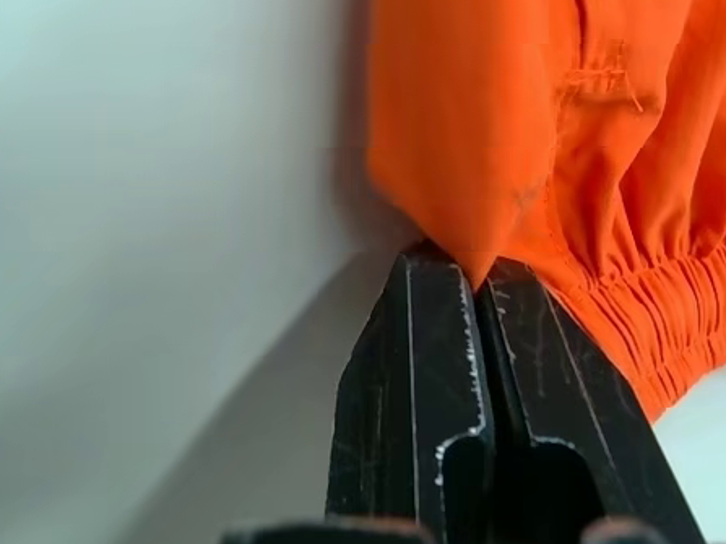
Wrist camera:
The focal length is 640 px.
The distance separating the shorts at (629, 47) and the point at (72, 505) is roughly 104 millimetres.
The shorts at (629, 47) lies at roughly 96 millimetres from the camera.
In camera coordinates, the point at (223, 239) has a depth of 92 millimetres.
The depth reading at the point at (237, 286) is 95 millimetres.
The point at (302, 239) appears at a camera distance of 99 millimetres.
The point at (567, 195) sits 102 millimetres from the camera.
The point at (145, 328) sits 90 millimetres from the camera.
